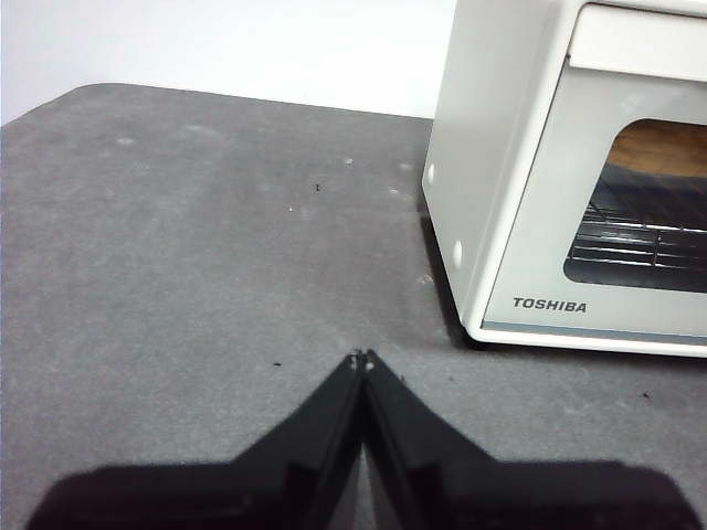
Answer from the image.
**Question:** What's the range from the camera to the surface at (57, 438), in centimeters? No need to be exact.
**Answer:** 23 cm.

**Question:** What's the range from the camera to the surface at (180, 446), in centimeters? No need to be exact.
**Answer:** 24 cm.

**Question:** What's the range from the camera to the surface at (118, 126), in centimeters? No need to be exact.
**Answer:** 56 cm.

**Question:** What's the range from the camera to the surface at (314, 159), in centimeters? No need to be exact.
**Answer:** 54 cm.

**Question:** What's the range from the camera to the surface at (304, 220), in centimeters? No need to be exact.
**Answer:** 43 cm.

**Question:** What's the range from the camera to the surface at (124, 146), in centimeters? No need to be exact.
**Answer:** 52 cm.

